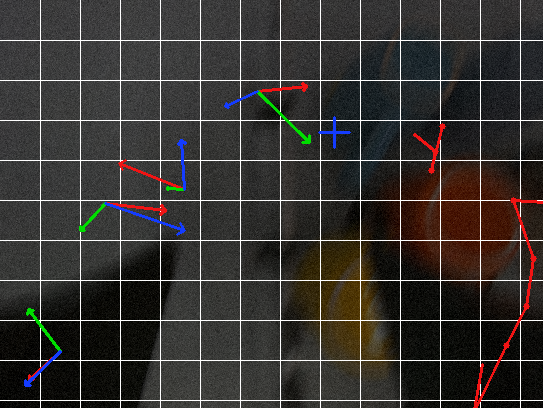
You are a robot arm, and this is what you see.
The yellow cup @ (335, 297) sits 20.9 cm from the camera.
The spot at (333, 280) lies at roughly 21.2 cm from the camera.
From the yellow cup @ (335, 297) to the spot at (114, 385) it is 14.3 cm.
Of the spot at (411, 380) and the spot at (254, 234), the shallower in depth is the spot at (411, 380).
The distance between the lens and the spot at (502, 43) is 22.6 cm.
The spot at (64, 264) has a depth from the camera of 31.4 cm.
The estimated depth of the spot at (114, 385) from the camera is 9.4 cm.
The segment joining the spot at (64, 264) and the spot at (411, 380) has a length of 32.2 cm.
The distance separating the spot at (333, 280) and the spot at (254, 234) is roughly 13.7 cm.
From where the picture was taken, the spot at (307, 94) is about 35.1 cm away.
